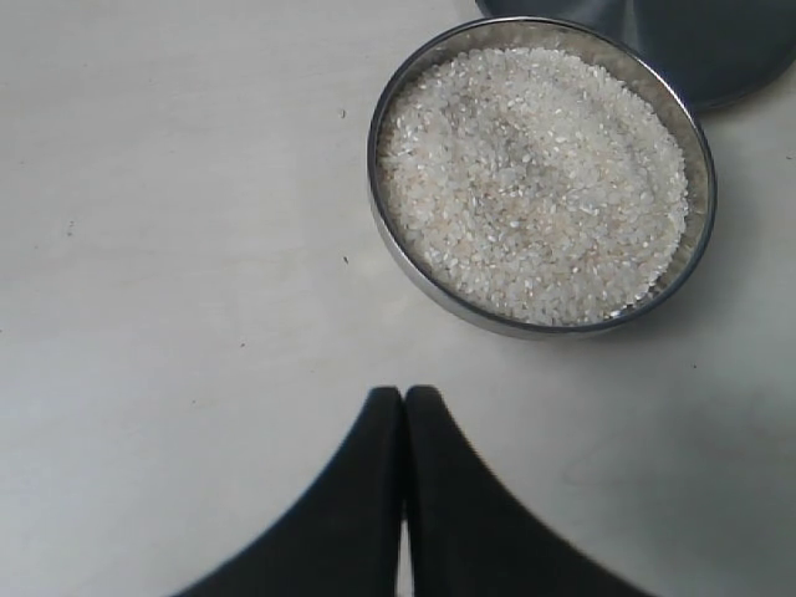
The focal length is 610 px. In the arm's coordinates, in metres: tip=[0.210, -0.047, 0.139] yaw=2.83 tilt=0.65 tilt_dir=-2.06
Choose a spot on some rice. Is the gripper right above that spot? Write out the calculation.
Rice: pixel (531, 174)
Where the gripper would land: (350, 442)
Error right in the picture: about 0.067 m
Error up in the picture: about 0.103 m
Picture right, in the arm's axes = (cos(yaw), sin(yaw)) = (cos(2.83), sin(2.83)) = (-0.952, 0.307)
Picture up, in the arm's axes = (-sin(yaw), cos(yaw)) = (-0.307, -0.952)
Move = error right * picture right + error up * picture up = 0.067 * (-0.952, 0.307) + 0.103 * (-0.307, -0.952) = (-0.095, -0.077) m
New position = tip + move = (0.210, -0.047) + (-0.095, -0.077) = (0.115, -0.124) m
Length of the move = sqrt((-0.095)^2 + (-0.077)^2) = 0.122 m
Lined up (within 0.02 m)? 0.122 >= 0.02, so no
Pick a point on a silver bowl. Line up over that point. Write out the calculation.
Silver bowl: pixel (510, 31)
Where the gripper would land: (350, 442)
Error right in the picture: about 0.061 m
Error up in the picture: about 0.170 m
Picture right, in the arm's axes = (cos(yaw), sin(yaw)) = (cos(2.83), sin(2.83)) = (-0.952, 0.307)
Picture up, in the arm's axes = (-sin(yaw), cos(yaw)) = (-0.307, -0.952)
Move = error right * picture right + error up * picture up = 0.061 * (-0.952, 0.307) + 0.170 * (-0.307, -0.952) = (-0.110, -0.143) m
New position = tip + move = (0.210, -0.047) + (-0.110, -0.143) = (0.100, -0.190) m
Length of the move = sqrt((-0.110)^2 + (-0.143)^2) = 0.180 m
Lined up already (within 0.02 m)? 0.180 >= 0.02, so no
